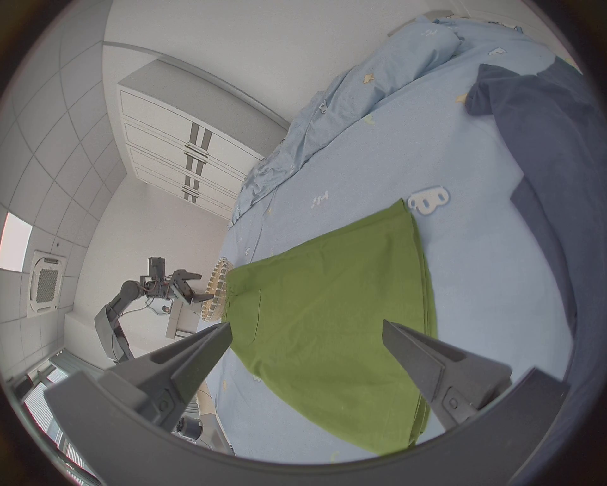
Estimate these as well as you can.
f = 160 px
How much is the distance from pixel (166, 174) to pixel (318, 373)?
a: 483.9 cm
b: 975.5 cm
c: 240.1 cm
c
How far off is pixel (316, 234) from pixel (370, 155)?
a: 5.7 cm
b: 18.3 cm
c: 10.2 cm
b
Quick one: depth of pixel (316, 234)?
a: 73.7 cm
b: 48.3 cm
c: 31.6 cm
c
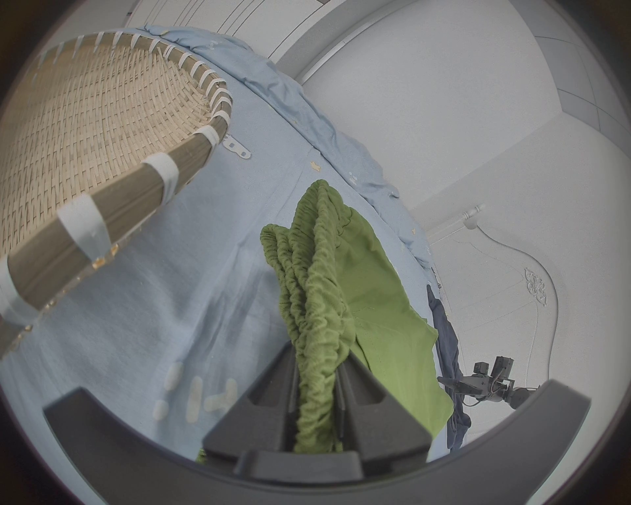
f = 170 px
How much is the distance from pixel (433, 292) to pixel (222, 341)?
a: 61.4 cm
b: 94.0 cm
b
How far off is pixel (381, 196) from pixel (290, 113)?
a: 63.6 cm
b: 38.1 cm
b
Quick one: depth of pixel (290, 113)?
a: 120.1 cm
b: 67.7 cm
c: 38.1 cm
c
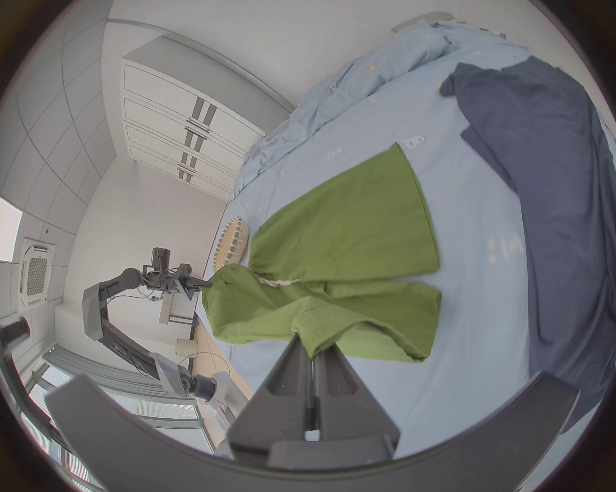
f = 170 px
How much is the distance from pixel (335, 153) to pixel (343, 94)?
a: 4.2 cm
b: 14.6 cm
c: 27.3 cm
d: 7.8 cm
c
How far off is pixel (222, 156) from pixel (191, 134)?
a: 80.4 cm
b: 39.3 cm
b
Quick one: depth of pixel (191, 134)?
a: 121.2 cm
b: 219.8 cm
a
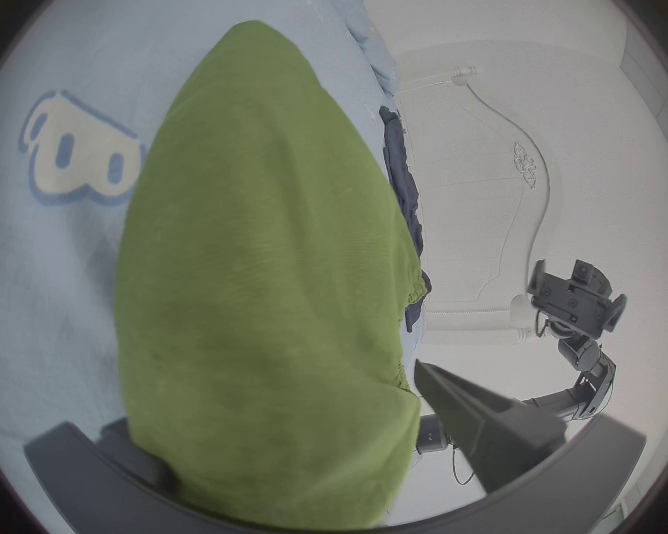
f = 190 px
How much is the distance from pixel (449, 318) to pixel (508, 283)?
a: 27.8 cm
b: 12.7 cm
a
How far off is pixel (472, 364) from pixel (463, 250)?
a: 427.9 cm
b: 202.4 cm
c: 95.7 cm
d: 45.3 cm
d
Quick one: depth of pixel (463, 250)?
a: 48.8 cm
b: 97.8 cm
c: 138.4 cm
d: 69.1 cm
d
